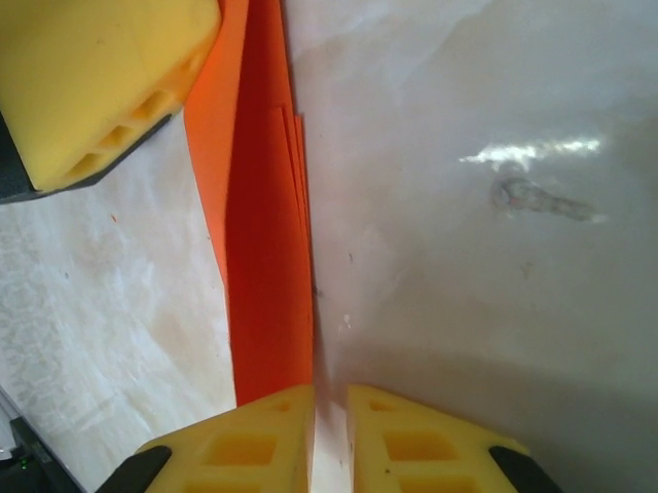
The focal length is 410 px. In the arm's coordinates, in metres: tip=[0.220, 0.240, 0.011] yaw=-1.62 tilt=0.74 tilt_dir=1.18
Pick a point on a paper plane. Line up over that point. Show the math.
Paper plane: pixel (267, 257)
Going straight down, the gripper lands at: (342, 396)
Error right in the picture: about -0.018 m
Error up in the picture: about 0.032 m
Picture right, in the arm's axes = (cos(yaw), sin(yaw)) = (cos(-1.62), sin(-1.62)) = (-0.049, -0.999)
Picture up, in the arm's axes = (-sin(yaw), cos(yaw)) = (0.999, -0.049)
Move = error right * picture right + error up * picture up = -0.018 * (-0.049, -0.999) + 0.032 * (0.999, -0.049) = (0.033, 0.016) m
Target = tip + move = (0.220, 0.240) + (0.033, 0.016) = (0.253, 0.256) m
Length of the move = sqrt(0.033^2 + 0.016^2) = 0.037 m
Lined up to begin with (within 0.02 m)? 0.037 >= 0.02, so no
